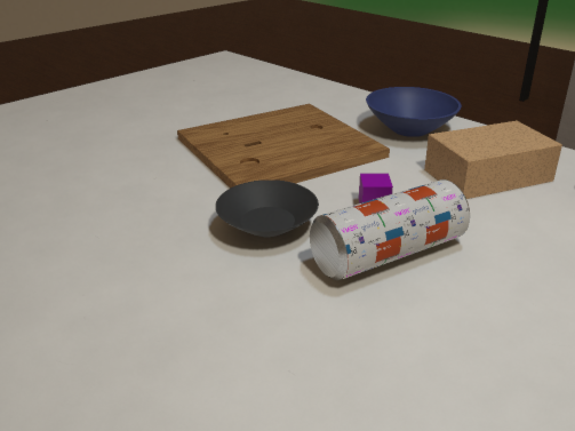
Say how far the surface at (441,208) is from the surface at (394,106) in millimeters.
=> 314
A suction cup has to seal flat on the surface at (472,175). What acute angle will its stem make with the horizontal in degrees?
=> 1
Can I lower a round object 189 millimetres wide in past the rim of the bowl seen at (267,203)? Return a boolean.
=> false
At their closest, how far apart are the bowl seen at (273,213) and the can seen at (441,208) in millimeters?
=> 18
